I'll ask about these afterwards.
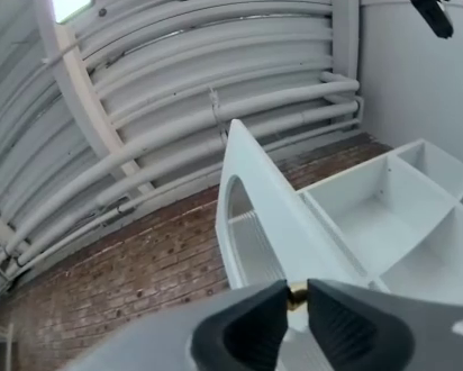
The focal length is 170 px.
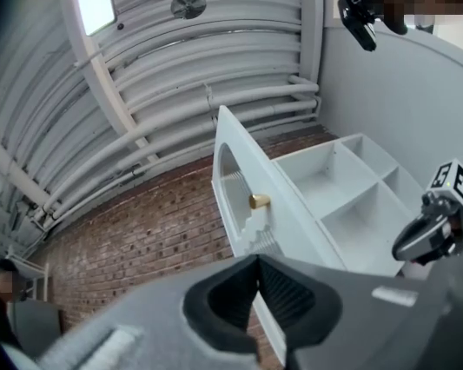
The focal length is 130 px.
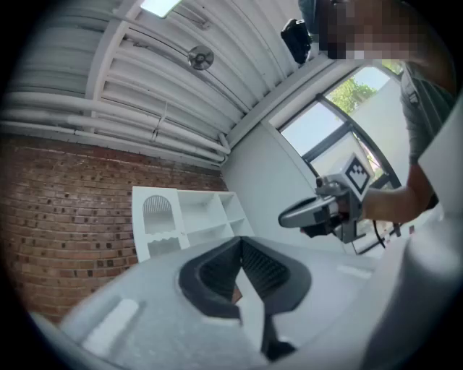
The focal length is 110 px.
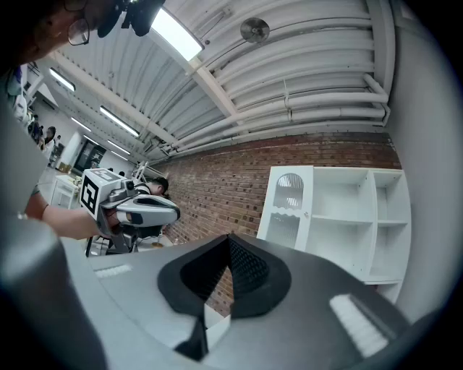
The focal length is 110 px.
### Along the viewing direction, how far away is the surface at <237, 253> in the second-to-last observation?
100 mm.

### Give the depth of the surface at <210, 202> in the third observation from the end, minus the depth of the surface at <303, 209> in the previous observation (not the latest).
725 mm.

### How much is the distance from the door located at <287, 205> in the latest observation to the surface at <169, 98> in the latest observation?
2297 mm.

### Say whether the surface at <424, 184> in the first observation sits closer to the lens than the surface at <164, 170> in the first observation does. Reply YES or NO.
YES.

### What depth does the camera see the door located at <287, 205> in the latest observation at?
644 mm.

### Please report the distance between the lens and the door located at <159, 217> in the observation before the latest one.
579 mm.

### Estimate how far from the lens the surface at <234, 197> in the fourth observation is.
1302 mm.

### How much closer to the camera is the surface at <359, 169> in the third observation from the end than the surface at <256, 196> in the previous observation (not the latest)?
967 mm.

